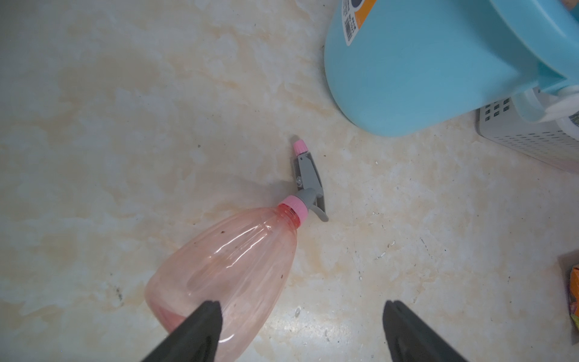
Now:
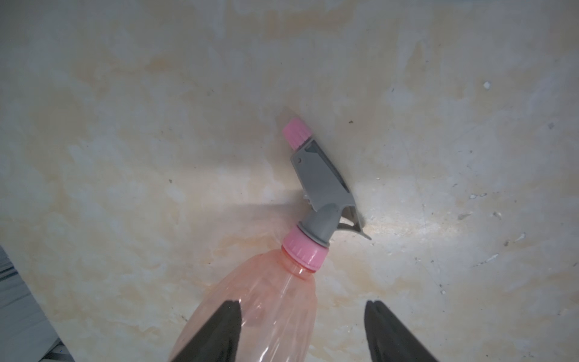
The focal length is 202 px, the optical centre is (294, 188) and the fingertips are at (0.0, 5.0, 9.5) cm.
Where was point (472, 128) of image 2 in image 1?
[372, 178]
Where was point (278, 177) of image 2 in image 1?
[279, 171]
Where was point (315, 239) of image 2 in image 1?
[304, 202]
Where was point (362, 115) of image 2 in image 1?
[330, 155]
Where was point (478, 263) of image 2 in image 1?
[377, 257]
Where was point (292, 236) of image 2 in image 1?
[289, 197]
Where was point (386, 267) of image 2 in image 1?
[331, 251]
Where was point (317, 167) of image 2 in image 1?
[309, 166]
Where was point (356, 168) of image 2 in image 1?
[324, 179]
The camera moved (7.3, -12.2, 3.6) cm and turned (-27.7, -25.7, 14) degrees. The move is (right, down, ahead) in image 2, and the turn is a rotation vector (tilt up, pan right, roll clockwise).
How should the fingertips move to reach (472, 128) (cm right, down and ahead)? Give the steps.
Same point in image 1: (372, 178)
Lens distortion: small
With the camera's turn undone = (372, 178) rotated by (27.7, 25.7, -14) degrees = (526, -12)
Shift in y = -12 - 128 = -140 px
Pixels from centre = -12 - 188 = -200 px
Depth = (focal length * move down - pixels from centre * move ahead) / shift = (202 * (-12.2) - (-200) * 3.6) / (-140) = (-2464.4 - (-720)) / (-140) = -1744.4 / (-140) = 12.5 cm
Right of the camera ~ 11.0 cm
Down from the camera ~ -3.5 cm
From the fingertips = (right, down, depth) - fingertips = (11.0, -3.5, 12.5) - (0.0, 5.0, 9.5) = (11.0, -8.5, 3.0) cm
Would the fingertips close on that exact spot? no
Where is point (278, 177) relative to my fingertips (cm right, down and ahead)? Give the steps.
Same point in image 1: (279, 171)
Lens distortion: small
With the camera's turn undone = (279, 171) rotated by (27.7, 25.7, -14) degrees = (361, 45)
Shift in y = 45 - 177 = -132 px
Pixels from centre = 45 - 188 = -143 px
Depth = (focal length * move down - pixels from centre * move ahead) / shift = (202 * (-12.2) - (-143) * 3.6) / (-132) = (-2464.4 - (-514.8)) / (-132) = -1949.6 / (-132) = 14.8 cm
Right of the camera = (x - centre x) * depth / focal length = (278 - 294) * 14.8 / 202 = -1.2 cm
Down from the camera = (y - centre y) * depth / focal length = (177 - 188) * 14.8 / 202 = -0.8 cm
From the fingertips = (right, down, depth) - fingertips = (-1.2, -0.8, 14.8) - (0.0, 5.0, 9.5) = (-1.2, -5.8, 5.3) cm
Would the fingertips close on that exact spot? no
